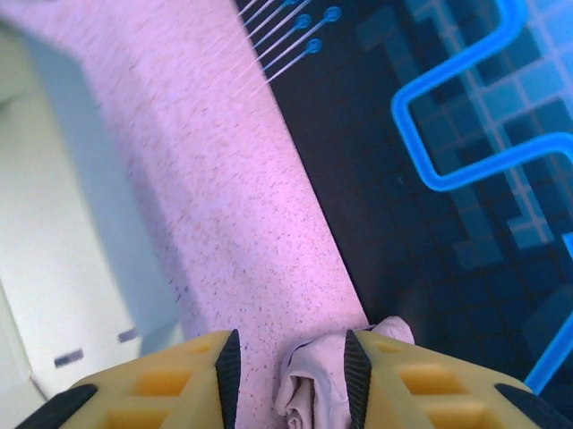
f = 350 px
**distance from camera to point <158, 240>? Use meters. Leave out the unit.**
0.286

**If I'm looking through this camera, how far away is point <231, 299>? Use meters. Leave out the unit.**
0.321

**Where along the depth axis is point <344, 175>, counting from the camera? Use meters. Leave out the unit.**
0.471

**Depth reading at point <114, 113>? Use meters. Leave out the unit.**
0.296

